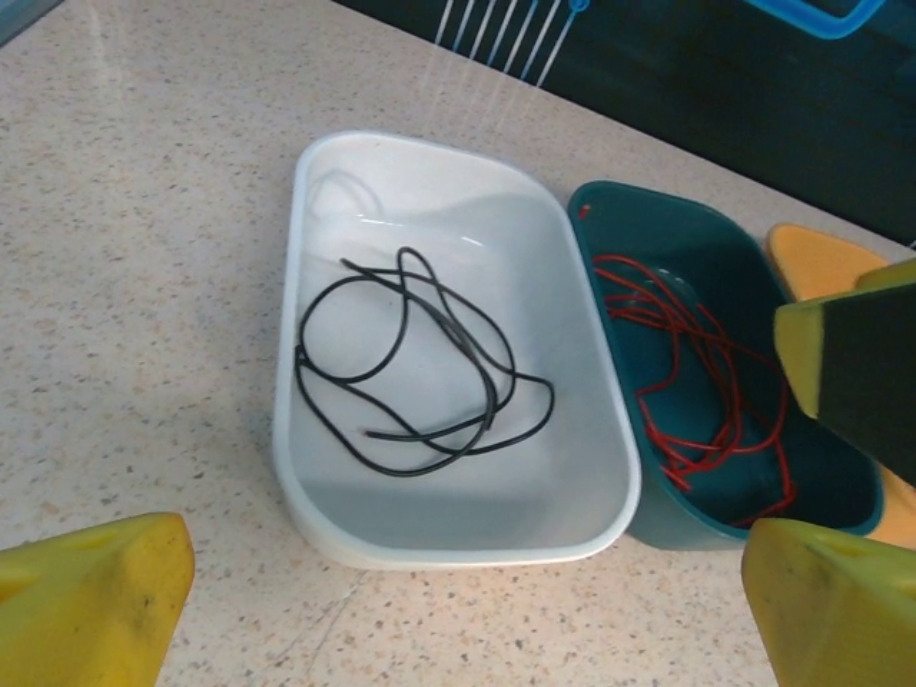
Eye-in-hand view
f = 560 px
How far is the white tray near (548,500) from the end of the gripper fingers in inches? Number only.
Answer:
8.4
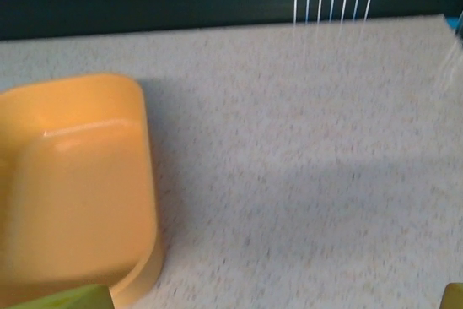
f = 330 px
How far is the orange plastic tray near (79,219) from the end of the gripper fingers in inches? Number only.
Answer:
11.6
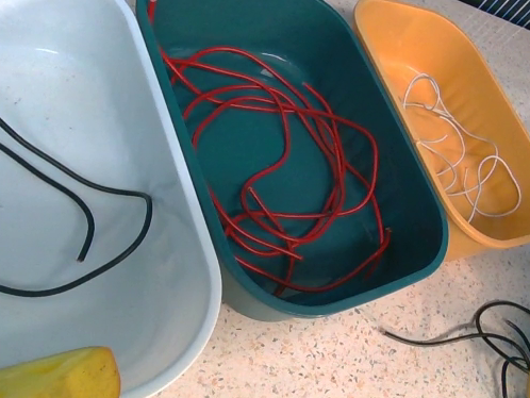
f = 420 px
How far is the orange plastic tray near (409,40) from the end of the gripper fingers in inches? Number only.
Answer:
16.0
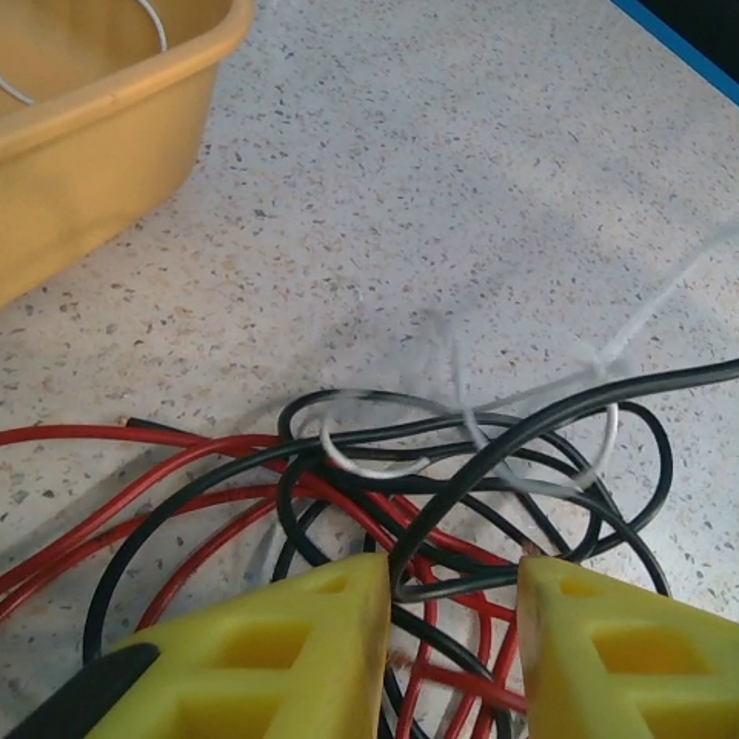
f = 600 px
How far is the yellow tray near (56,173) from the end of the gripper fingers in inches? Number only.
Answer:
4.6
